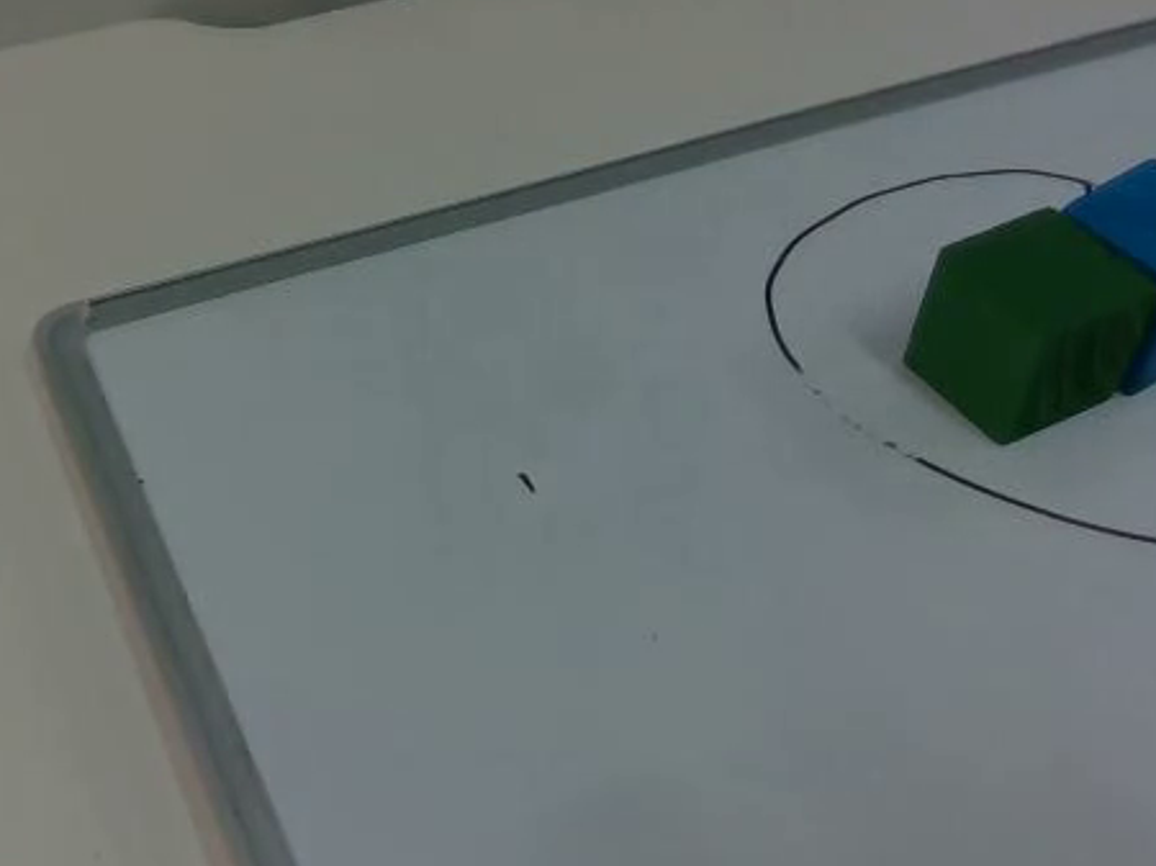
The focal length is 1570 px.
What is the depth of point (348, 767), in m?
0.451
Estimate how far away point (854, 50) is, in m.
0.712
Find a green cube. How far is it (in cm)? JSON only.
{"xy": [1033, 319], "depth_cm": 50.4}
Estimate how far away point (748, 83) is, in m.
0.695
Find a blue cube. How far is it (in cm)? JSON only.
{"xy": [1126, 212], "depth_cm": 53.4}
